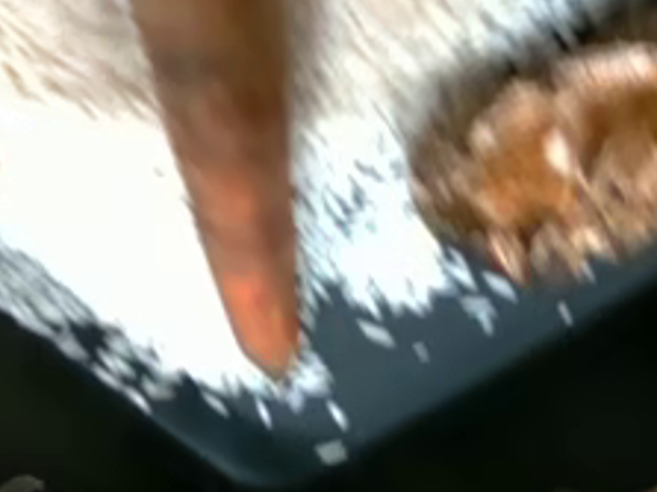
Q: how much farther is the spot at (x=81, y=481) compared to the spot at (x=478, y=72)
[inches] A rough figure will do. Use a full sentence.
A: Compared with the spot at (x=478, y=72), the spot at (x=81, y=481) is farther from the lens by 2 inches.
Q: Which is farther from the spot the photo was taken from, the spot at (x=464, y=340) or the spot at (x=48, y=25)? Use a full sentence.
A: Of the spot at (x=464, y=340) and the spot at (x=48, y=25), the more remote from the camera is the spot at (x=464, y=340).
Q: For this image, determine the depth of the spot at (x=446, y=434). [inches] A rough figure will do. Use a full sentence.
A: The estimated depth of the spot at (x=446, y=434) from the camera is 8 inches.
